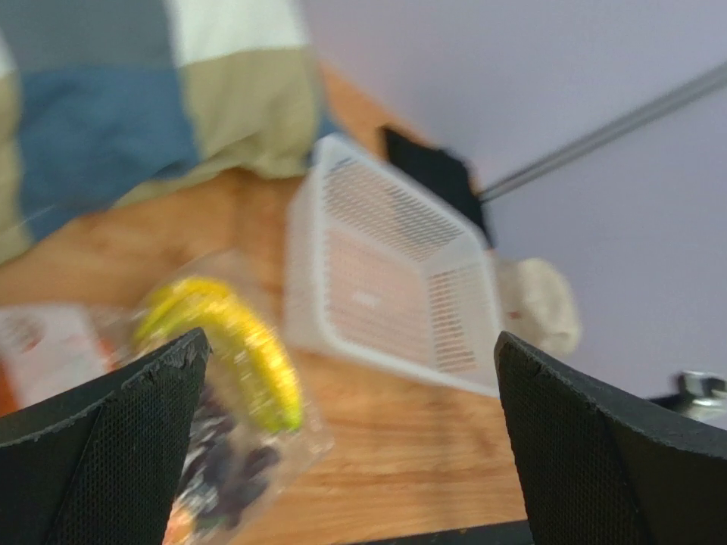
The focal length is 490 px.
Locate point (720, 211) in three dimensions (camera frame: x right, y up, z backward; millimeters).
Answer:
(588, 100, -815)

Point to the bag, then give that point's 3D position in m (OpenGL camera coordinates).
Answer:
(237,404), at (-0.110, -0.115, -0.424)

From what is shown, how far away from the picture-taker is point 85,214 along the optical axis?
1.419 feet

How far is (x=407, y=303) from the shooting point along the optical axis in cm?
74.5

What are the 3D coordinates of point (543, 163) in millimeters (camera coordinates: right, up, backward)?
(383, 233, -1056)

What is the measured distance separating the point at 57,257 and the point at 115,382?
0.368 m

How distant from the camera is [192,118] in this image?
43.4 cm

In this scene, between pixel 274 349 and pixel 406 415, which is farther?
pixel 406 415

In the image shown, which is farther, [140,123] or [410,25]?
[410,25]

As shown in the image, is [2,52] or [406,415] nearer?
[2,52]

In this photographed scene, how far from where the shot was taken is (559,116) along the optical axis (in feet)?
3.180

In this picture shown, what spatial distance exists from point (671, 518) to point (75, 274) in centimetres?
44.7

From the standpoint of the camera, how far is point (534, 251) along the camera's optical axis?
40.21 inches

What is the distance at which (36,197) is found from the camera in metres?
0.351

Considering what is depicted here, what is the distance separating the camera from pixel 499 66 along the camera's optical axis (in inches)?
33.32

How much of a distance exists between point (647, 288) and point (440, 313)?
0.391 meters

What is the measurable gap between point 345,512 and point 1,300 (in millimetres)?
385

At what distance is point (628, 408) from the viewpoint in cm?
9.0
